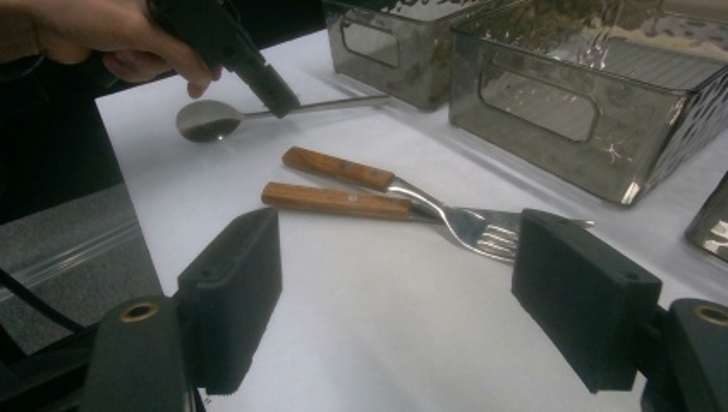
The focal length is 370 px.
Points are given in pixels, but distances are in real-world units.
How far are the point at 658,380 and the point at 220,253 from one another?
0.083 metres

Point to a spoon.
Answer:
[258, 114]

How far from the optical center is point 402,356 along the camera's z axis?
17.1cm

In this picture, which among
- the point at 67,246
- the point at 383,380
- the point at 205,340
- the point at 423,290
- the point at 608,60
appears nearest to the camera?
the point at 205,340

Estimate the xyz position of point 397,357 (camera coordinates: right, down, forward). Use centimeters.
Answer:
(1.6, 7.0, 17.1)

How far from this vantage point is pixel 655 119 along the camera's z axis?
0.606 feet

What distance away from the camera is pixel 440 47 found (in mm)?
295

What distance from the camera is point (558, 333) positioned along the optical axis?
0.083 meters

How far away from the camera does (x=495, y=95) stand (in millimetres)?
258

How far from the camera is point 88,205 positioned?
4.431 ft

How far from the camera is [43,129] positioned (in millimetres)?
1117

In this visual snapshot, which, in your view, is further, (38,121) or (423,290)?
(38,121)

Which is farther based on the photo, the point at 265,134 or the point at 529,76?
the point at 265,134

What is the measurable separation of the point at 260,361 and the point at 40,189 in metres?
1.454

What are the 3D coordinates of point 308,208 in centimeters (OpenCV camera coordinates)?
(-3.6, 0.2, 24.3)

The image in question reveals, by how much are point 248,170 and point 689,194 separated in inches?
11.73

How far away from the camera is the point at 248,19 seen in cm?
110.4

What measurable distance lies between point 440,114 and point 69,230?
1.432 m
